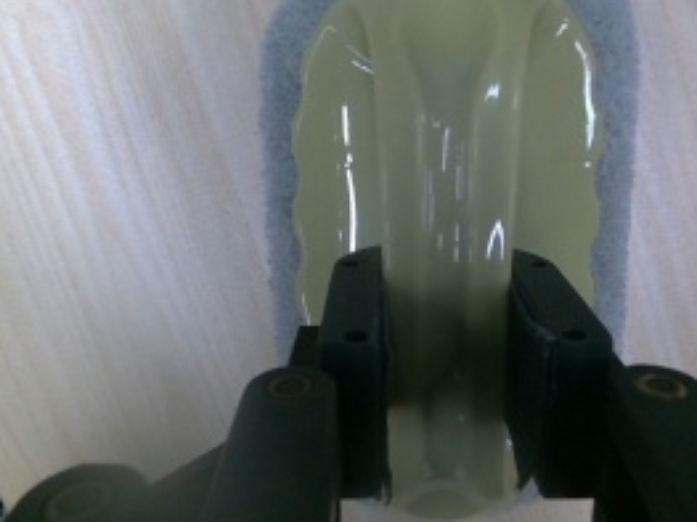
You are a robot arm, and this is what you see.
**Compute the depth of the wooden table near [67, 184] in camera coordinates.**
About 15.9 centimetres.

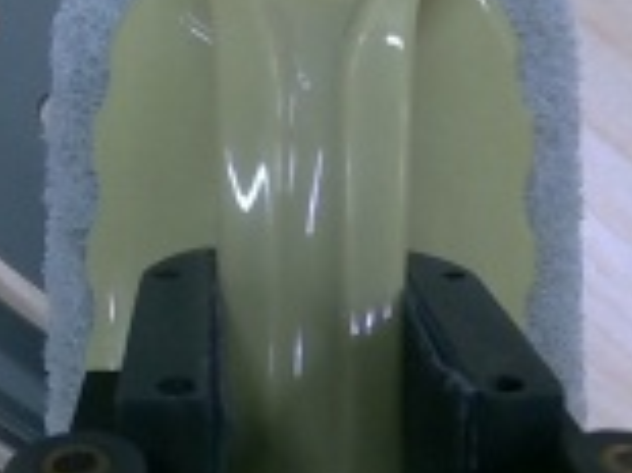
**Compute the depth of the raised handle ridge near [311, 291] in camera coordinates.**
About 9.2 centimetres.

